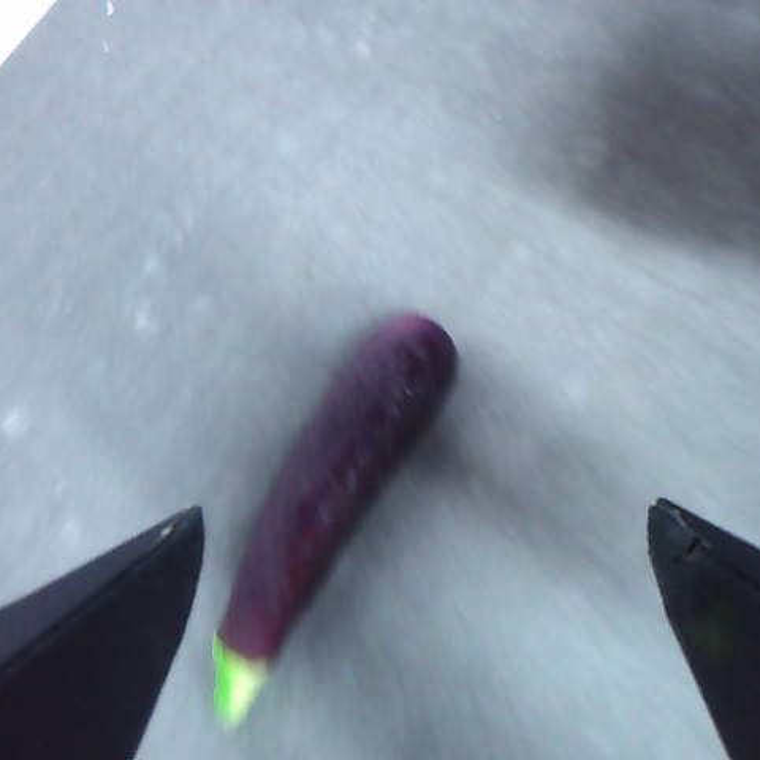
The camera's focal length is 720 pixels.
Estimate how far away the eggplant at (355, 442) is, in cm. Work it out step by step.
Real size ≈ 15.8 cm
Edge pixels: (215, 663), (432, 322)
Size in the image = √((432 − 215)² + (663 − 322)²) = 404 px
Depth = focal length × real size ÷ size in the image = 720 × 15.8 ÷ 404 = 28.2 cm
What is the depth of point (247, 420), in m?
0.332
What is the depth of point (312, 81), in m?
0.389
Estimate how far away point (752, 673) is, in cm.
9.3
